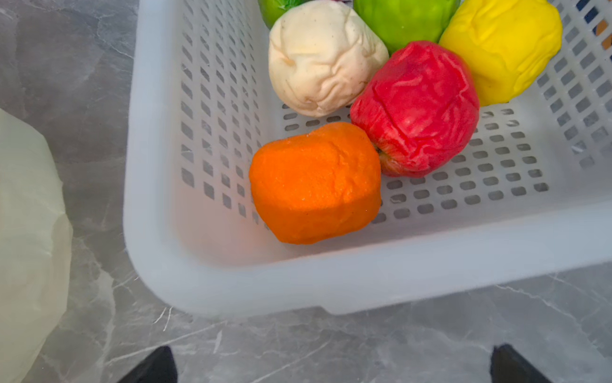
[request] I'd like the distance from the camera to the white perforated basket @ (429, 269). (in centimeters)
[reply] 9 cm.
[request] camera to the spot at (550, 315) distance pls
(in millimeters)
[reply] 176 mm.
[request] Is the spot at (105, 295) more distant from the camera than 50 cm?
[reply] No.
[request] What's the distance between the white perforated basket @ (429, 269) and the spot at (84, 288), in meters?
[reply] 0.22 m.
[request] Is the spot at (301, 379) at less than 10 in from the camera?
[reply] Yes.
